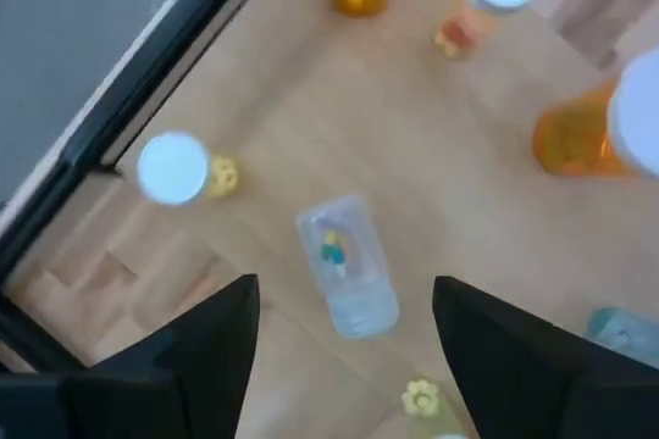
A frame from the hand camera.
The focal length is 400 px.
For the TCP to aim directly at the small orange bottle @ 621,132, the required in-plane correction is 9 centimeters to the right and 4 centimeters up.
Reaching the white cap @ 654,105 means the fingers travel 10 centimeters to the right, 5 centimeters up and 4 centimeters forward.
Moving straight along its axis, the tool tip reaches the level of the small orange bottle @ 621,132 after 4 centimeters.
